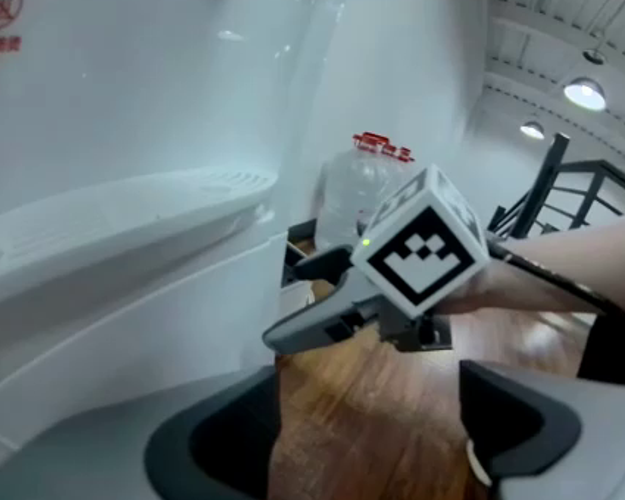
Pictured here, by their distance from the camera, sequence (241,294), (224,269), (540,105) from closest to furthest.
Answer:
1. (224,269)
2. (241,294)
3. (540,105)

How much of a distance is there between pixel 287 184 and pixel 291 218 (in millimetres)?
674

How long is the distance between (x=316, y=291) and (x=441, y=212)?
2.012ft

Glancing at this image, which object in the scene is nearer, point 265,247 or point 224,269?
point 224,269

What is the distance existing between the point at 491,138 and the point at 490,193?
1085 millimetres

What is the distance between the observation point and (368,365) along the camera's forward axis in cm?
48.8

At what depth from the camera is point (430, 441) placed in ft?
1.058

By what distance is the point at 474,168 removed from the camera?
11.110 feet

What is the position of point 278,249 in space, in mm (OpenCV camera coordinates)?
(-33, -1, 220)

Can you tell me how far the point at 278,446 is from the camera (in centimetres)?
31.8

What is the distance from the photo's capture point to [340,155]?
790 mm

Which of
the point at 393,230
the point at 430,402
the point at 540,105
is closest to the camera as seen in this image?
the point at 393,230

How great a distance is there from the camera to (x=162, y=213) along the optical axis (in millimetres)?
84

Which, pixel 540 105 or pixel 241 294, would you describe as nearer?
pixel 241 294

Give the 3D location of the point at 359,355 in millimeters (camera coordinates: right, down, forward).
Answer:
(112, 267, 512)

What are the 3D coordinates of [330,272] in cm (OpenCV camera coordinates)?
(2.0, 2.7, 26.0)

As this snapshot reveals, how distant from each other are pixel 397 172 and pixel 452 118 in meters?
2.162

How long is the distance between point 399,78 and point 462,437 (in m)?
1.474

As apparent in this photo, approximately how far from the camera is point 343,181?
776 mm

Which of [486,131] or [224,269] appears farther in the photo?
[486,131]

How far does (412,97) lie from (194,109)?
59.45 inches

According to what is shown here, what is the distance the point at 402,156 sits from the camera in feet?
3.424

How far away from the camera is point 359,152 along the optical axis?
76.4 cm
